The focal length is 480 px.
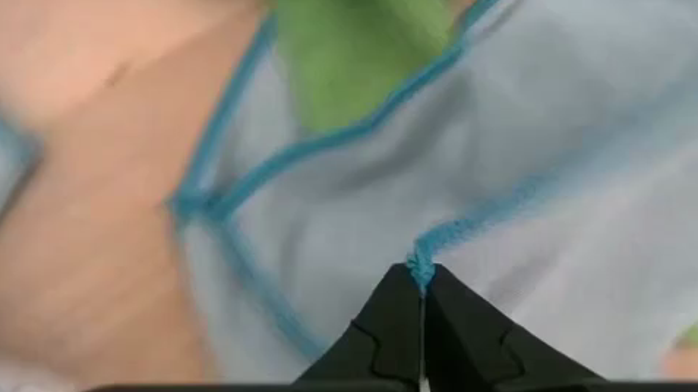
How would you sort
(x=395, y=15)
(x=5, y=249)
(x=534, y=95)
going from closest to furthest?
1. (x=5, y=249)
2. (x=395, y=15)
3. (x=534, y=95)

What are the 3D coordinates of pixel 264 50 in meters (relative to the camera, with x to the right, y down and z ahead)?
(-0.034, -0.059, 0.196)

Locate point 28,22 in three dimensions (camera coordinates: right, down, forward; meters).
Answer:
(-0.108, -0.059, 0.167)

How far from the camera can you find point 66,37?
0.561 feet

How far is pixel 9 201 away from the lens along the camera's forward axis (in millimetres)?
161

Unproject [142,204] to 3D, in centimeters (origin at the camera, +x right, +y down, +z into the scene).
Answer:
(-7.5, 0.3, 17.6)

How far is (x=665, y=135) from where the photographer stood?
0.264 m

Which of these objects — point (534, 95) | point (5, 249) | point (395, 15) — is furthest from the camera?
point (534, 95)

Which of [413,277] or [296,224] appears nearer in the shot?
[413,277]

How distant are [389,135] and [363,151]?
1.5 centimetres

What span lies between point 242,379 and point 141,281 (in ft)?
0.171

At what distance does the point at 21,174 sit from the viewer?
0.520 feet

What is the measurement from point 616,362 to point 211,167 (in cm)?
23.8

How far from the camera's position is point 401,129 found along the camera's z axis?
21.4 cm

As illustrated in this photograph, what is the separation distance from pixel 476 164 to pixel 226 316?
0.134 metres

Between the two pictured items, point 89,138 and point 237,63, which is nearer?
point 89,138

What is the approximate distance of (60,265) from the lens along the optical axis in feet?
0.542

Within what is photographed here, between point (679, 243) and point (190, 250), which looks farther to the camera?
point (679, 243)

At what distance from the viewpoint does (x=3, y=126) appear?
159 millimetres

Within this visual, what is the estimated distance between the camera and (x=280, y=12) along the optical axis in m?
0.195

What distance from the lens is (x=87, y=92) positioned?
172mm

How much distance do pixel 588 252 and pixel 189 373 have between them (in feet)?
0.670
